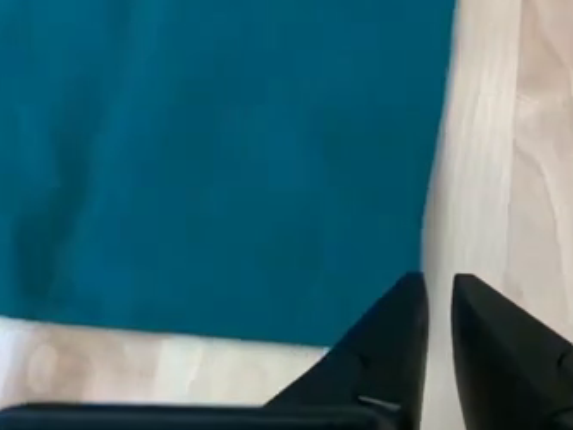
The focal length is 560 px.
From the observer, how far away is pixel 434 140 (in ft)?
0.53

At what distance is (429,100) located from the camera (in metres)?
0.17

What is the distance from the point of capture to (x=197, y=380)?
0.536 feet

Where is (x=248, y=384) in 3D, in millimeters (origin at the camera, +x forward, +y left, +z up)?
(158, 10, -47)

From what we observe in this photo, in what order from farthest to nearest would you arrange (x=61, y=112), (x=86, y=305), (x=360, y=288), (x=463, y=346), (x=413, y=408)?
(x=61, y=112) → (x=86, y=305) → (x=360, y=288) → (x=463, y=346) → (x=413, y=408)

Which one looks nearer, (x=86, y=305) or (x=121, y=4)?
(x=86, y=305)

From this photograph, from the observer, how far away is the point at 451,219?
0.506ft

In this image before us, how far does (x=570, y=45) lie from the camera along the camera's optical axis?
15.9 cm

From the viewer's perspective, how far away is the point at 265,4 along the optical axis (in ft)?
0.65

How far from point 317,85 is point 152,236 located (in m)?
0.07

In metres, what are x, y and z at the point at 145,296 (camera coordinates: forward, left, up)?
(0.176, 0.041, -0.024)

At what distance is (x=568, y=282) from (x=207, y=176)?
11.3 cm

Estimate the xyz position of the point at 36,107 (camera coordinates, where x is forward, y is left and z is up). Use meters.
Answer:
(0.213, 0.087, 0.038)

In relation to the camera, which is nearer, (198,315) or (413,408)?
(413,408)

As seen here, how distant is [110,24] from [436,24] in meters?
0.12

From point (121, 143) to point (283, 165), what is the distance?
0.06 m

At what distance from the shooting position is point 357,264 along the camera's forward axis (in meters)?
0.16

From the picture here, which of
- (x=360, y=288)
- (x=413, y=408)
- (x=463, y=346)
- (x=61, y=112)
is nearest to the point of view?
(x=413, y=408)

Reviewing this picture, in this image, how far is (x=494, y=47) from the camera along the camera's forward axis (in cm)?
16.6

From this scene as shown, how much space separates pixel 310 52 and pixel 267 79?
0.02 metres

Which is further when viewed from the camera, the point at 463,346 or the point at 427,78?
the point at 427,78

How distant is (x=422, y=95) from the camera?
16.8cm

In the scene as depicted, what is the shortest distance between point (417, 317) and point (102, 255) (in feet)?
0.42
